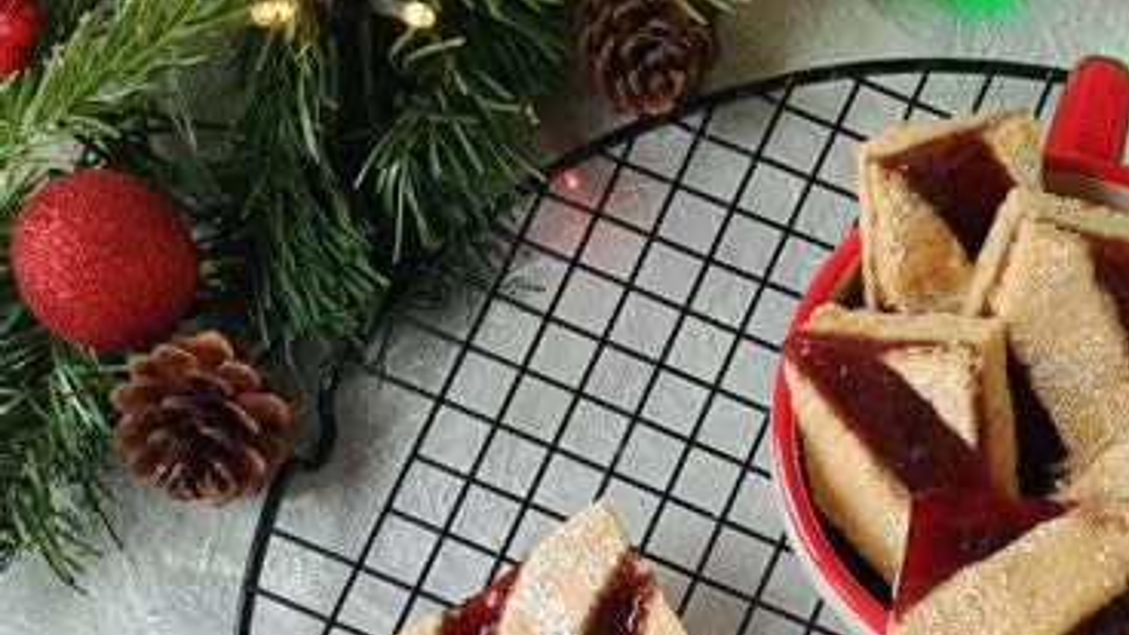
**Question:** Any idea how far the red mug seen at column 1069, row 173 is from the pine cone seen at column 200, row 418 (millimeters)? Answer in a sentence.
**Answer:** The distance separating the red mug seen at column 1069, row 173 and the pine cone seen at column 200, row 418 is roughly 200 mm.

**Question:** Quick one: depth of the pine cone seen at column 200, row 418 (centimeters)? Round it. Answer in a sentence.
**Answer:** The range from the camera to the pine cone seen at column 200, row 418 is 70 cm.

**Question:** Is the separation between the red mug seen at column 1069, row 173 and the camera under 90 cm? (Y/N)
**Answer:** Y.

